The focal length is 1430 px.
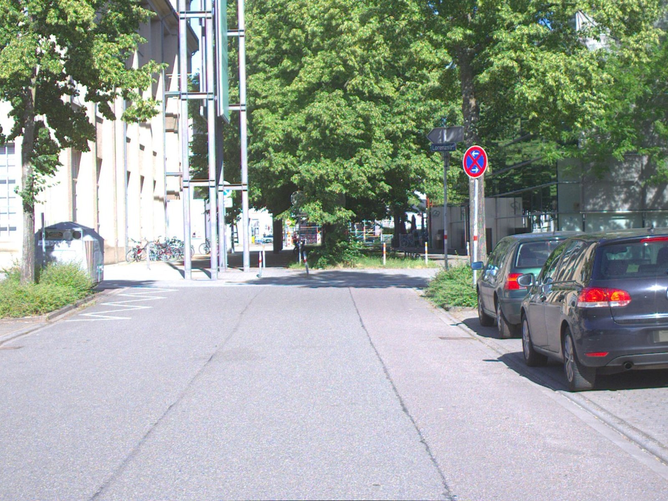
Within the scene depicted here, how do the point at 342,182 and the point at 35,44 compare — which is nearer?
the point at 35,44

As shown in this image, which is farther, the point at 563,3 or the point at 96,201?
the point at 96,201

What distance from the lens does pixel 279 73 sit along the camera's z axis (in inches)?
1995

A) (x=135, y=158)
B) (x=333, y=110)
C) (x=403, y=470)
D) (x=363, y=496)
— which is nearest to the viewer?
(x=363, y=496)

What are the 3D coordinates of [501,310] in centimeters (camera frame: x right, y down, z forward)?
(248, 89, 2114)

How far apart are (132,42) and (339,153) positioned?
2029 centimetres

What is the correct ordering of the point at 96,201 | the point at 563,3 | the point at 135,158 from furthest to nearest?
the point at 135,158 → the point at 96,201 → the point at 563,3

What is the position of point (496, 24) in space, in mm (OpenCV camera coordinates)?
(3190, -4433, 28154)

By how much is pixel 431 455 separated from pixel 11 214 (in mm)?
44518

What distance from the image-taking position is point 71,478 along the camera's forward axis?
9028 mm

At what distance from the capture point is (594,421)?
1166 centimetres

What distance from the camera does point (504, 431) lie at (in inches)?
439

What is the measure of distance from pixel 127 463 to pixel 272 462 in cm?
96

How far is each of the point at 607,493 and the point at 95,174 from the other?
169 feet

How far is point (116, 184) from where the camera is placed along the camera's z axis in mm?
64508

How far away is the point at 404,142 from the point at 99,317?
89.4 feet

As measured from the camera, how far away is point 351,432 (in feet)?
36.0

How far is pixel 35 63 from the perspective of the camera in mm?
26368

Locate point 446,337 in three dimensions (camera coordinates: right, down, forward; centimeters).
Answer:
(164, 126, 2074)

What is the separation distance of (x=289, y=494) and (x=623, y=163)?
44834 millimetres

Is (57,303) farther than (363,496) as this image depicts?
Yes

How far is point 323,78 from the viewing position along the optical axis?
48.8 meters

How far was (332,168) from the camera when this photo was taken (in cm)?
4899
